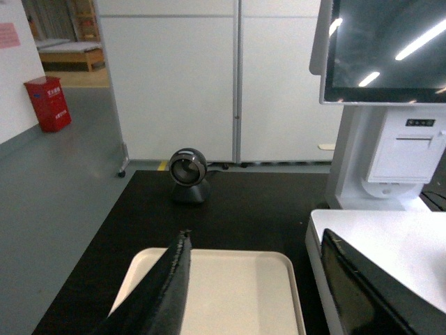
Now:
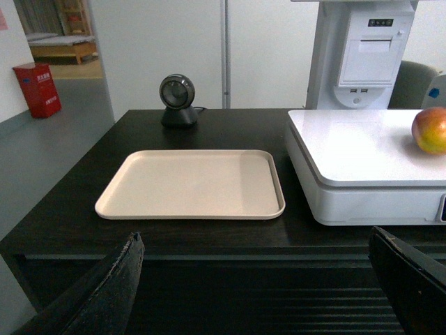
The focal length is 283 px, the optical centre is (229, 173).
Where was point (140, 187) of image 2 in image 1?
hidden
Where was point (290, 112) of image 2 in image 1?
[312, 214]
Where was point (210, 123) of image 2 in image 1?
[223, 197]
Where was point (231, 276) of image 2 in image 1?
out of view
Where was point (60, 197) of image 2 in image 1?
[58, 323]
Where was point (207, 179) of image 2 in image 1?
[220, 298]
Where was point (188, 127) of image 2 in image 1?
[199, 204]
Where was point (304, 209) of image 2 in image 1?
out of view
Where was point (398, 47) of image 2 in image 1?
[439, 145]
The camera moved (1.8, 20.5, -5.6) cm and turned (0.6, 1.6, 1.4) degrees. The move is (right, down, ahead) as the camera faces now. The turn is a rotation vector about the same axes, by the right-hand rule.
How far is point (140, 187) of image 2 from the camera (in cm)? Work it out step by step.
Match in image 1: hidden, so can't triangulate
Depth by eye ≈ 50.5 cm
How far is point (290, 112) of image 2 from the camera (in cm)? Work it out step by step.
Match in image 1: (312, 214)
Lens distortion: small
With the camera's turn undone = (312, 214) rotated by (-0.6, -1.6, -1.4) degrees = (305, 215)
Parallax in y = 215 - 112 = 103 px
Pixels from centre = 215 - 173 = 42 px
Depth = (focal length × move down - pixels from centre × move ahead) / parallax = (283 × 20.5 - 42 × (-5.6)) / 103 = (5801.5 - (-235.2)) / 103 = 6036.7 / 103 = 58.6 cm
